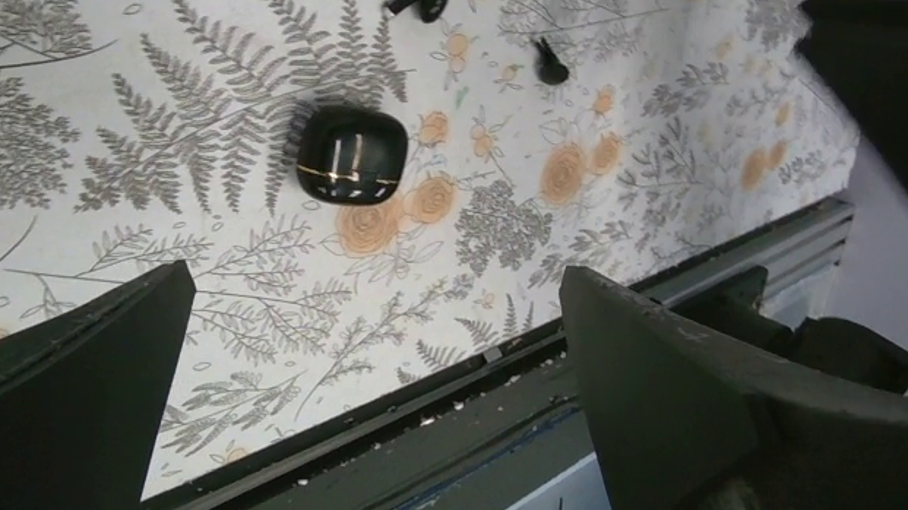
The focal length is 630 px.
(1) How much distance separates the camera from the glossy black charging case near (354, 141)?
Solution: About 27.4cm.
